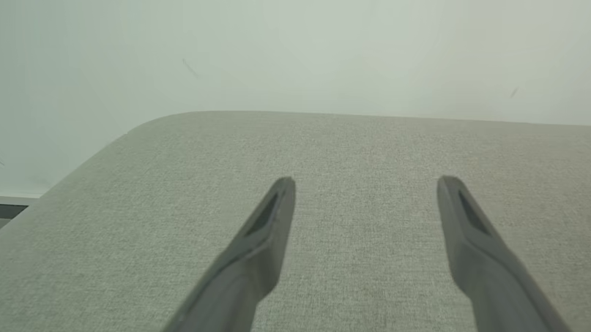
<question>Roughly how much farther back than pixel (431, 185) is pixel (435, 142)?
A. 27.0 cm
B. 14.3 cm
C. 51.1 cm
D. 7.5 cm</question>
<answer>D. 7.5 cm</answer>
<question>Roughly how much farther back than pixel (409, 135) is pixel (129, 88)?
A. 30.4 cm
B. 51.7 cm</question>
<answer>A. 30.4 cm</answer>
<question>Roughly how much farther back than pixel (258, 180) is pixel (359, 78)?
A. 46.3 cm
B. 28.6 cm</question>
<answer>B. 28.6 cm</answer>
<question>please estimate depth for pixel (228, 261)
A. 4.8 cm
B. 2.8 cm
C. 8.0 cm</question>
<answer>C. 8.0 cm</answer>
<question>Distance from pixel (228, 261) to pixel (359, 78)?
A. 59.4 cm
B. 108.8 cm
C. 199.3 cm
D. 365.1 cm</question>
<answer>A. 59.4 cm</answer>
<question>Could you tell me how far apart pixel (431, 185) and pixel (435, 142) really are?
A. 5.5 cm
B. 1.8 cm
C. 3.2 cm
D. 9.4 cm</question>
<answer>D. 9.4 cm</answer>
